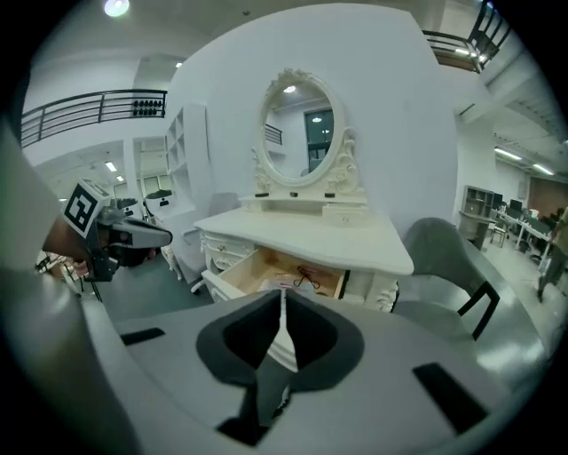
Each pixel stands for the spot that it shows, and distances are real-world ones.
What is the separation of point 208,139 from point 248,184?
85.0 cm

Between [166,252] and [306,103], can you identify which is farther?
[166,252]

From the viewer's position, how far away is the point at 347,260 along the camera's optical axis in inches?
11.28

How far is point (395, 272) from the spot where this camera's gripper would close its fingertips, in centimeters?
28.7

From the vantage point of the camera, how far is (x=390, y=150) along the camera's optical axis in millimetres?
454

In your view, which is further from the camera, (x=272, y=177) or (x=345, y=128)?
(x=272, y=177)

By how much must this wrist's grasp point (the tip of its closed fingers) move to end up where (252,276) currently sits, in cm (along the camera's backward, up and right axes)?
(-34.7, -13.0, -10.4)

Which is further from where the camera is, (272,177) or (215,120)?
(215,120)

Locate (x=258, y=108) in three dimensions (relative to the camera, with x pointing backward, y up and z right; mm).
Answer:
(-672, 735, -155)

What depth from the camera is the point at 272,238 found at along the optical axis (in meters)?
0.432

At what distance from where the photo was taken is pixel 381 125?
17.15 inches

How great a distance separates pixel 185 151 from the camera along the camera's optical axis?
1.044m

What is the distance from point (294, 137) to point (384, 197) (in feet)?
1.898

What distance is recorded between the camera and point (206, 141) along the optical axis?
1172 mm

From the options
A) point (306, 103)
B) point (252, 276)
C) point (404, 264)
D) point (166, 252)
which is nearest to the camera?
point (404, 264)

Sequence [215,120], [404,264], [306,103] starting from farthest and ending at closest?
[215,120], [306,103], [404,264]

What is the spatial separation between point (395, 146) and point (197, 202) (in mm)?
1592

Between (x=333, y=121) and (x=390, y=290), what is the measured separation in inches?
28.76

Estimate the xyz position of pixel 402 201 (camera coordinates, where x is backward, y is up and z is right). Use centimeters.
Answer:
(-49.3, 11.4, 55.3)

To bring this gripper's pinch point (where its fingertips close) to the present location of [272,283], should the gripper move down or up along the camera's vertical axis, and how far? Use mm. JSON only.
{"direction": "down", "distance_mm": 137}

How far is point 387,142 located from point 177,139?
188.7 cm

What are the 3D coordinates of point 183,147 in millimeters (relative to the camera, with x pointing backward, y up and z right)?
(-1145, 874, -1110)

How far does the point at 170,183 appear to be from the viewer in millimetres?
1618

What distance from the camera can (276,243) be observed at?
405 millimetres

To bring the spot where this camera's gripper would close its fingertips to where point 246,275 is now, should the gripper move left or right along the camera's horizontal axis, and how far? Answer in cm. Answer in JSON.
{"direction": "left", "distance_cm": 12.2}

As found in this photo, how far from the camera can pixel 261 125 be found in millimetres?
718

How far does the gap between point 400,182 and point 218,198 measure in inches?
53.95
